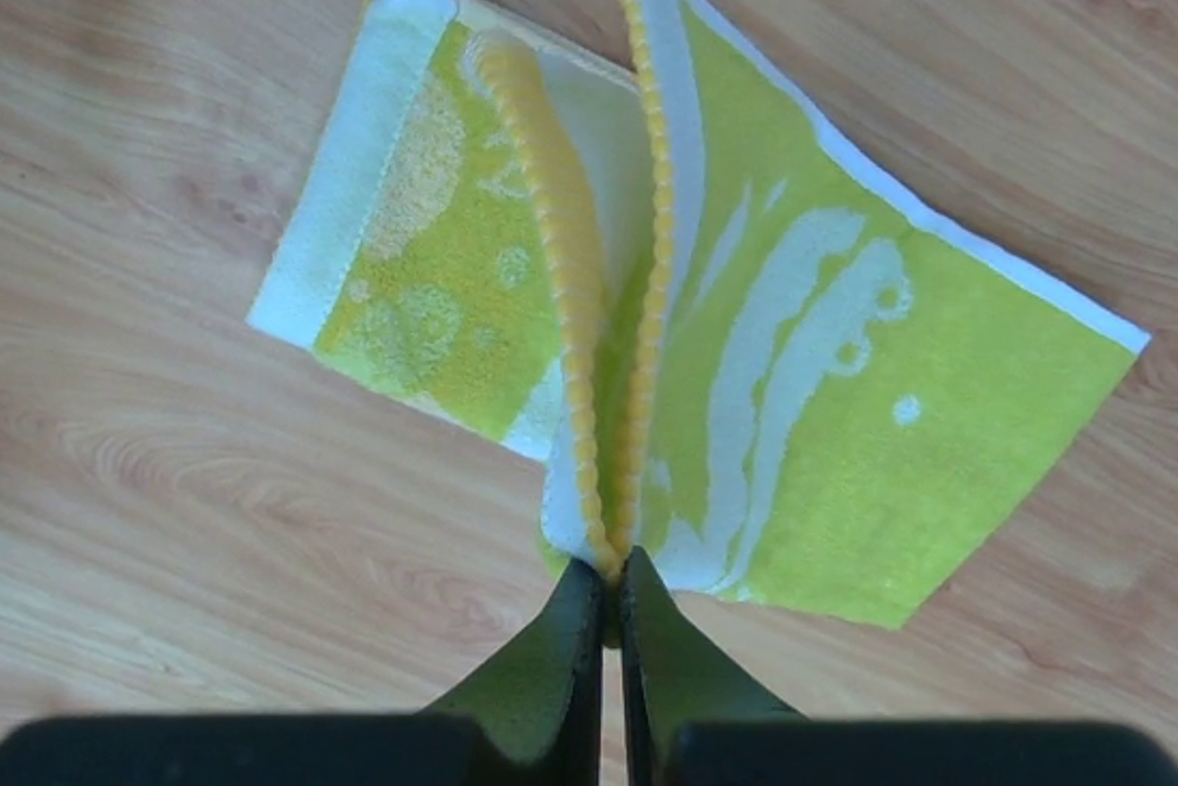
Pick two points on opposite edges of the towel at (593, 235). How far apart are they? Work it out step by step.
True size ≈ 24.8 cm
Endpoints: (354, 53), (986, 535)
Apparent size = √((986 − 354)² + (535 − 53)²) = 795 px
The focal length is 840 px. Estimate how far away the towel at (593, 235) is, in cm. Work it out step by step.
Depth = focal length × true size / apparent size = 840 × 24.8 / 795 = 26.2 cm
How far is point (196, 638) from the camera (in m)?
0.326
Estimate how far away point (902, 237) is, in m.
0.249
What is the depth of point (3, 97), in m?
0.237
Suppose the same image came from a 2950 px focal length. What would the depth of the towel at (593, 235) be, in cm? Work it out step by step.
Depth = focal length × true size / apparent size = 2950 × 24.8 / 795 = 92.0 cm
